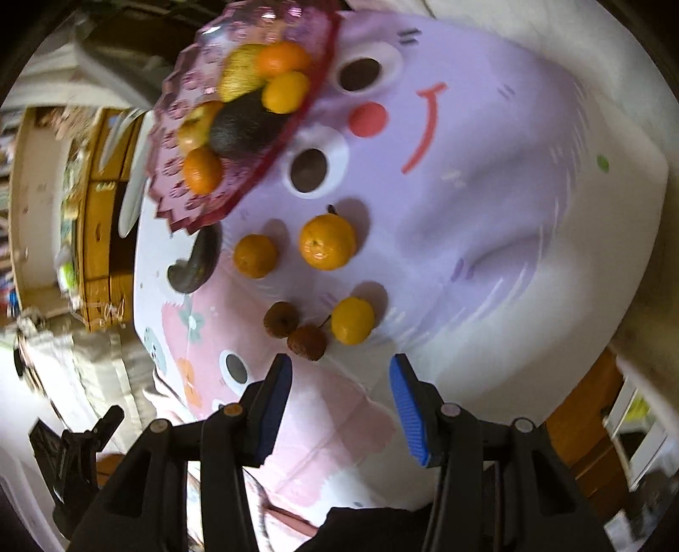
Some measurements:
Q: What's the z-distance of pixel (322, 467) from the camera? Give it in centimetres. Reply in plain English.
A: The estimated depth of pixel (322, 467) from the camera is 26.8 cm.
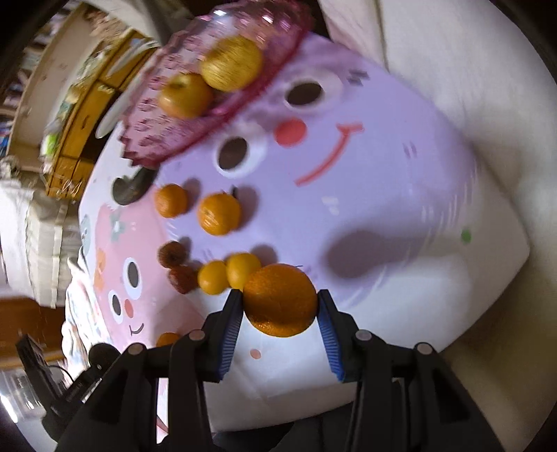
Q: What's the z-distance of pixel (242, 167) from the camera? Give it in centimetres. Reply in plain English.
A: The estimated depth of pixel (242, 167) from the camera is 20.6 cm.
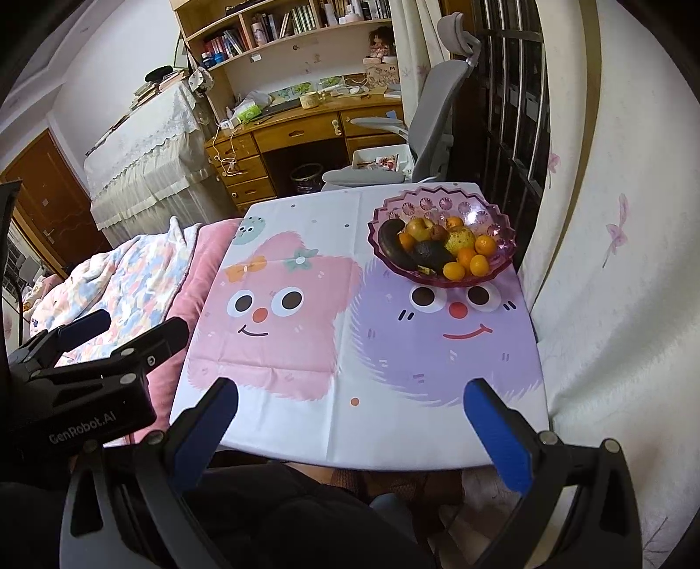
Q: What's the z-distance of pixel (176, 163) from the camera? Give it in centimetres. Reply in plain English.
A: The estimated depth of pixel (176, 163) from the camera is 126.7 cm.
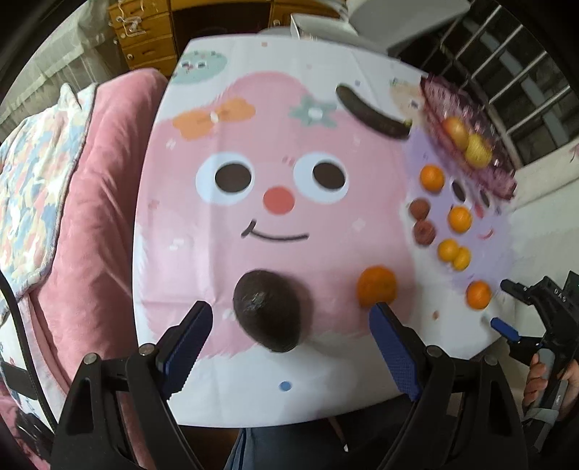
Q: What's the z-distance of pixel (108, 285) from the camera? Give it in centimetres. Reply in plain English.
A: The estimated depth of pixel (108, 285) from the camera is 34.6 cm.
